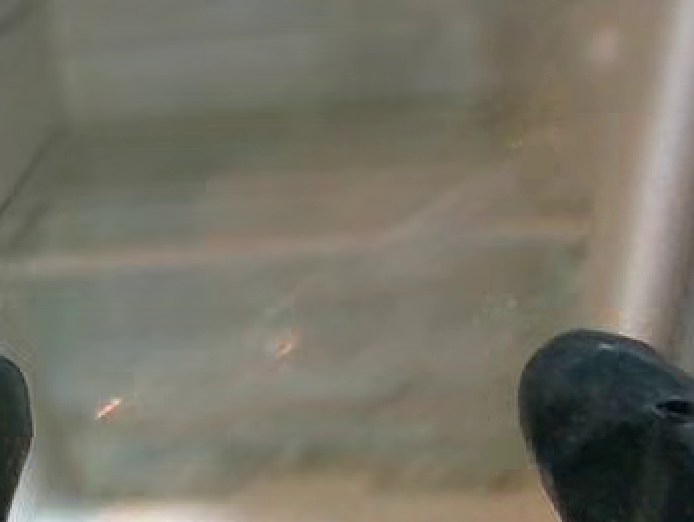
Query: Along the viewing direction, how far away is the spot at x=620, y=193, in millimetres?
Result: 428 millimetres
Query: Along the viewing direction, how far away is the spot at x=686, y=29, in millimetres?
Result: 353 millimetres
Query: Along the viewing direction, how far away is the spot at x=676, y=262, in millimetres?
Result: 380 millimetres
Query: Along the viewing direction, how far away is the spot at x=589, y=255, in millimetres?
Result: 472 millimetres
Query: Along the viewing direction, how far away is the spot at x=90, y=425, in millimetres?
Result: 564 millimetres
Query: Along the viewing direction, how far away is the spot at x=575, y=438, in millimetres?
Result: 87 millimetres
